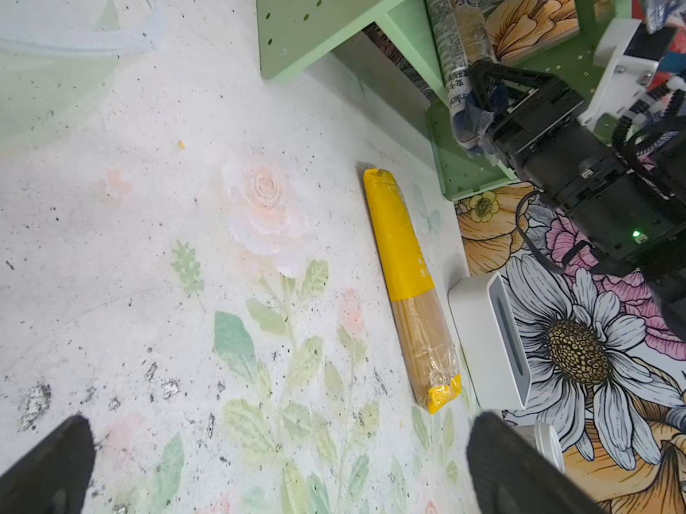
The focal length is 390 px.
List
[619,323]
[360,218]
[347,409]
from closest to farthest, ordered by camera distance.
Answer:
[347,409]
[360,218]
[619,323]

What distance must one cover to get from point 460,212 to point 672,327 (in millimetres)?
562

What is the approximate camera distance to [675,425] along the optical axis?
2.289 feet

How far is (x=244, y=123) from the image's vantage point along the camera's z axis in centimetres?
31.8

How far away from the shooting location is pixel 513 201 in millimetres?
829

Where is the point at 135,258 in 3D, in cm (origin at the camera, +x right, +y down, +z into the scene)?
(-12.2, 0.1, 21.2)

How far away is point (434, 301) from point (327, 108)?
9.97 inches

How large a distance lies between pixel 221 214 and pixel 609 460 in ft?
2.50

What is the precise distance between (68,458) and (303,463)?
24.6cm

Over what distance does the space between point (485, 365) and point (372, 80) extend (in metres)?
0.44

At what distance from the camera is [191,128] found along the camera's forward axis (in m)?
0.27

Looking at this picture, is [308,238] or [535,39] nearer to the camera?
[308,238]

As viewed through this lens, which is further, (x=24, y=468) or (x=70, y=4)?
(x=70, y=4)

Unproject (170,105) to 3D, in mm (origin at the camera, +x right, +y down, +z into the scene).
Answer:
(-124, -102, 253)

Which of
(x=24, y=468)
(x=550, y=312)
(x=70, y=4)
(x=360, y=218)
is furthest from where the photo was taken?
(x=550, y=312)

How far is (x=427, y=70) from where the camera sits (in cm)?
37.5

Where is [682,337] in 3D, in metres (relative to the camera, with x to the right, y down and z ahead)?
(0.245, 0.052, 0.334)

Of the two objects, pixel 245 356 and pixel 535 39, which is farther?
pixel 535 39

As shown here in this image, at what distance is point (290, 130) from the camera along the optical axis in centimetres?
37.7

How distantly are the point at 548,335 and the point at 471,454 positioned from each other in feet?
2.49

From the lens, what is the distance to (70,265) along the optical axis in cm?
18.0

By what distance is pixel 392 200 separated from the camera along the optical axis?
482 mm

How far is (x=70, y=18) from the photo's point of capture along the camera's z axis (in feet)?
0.66
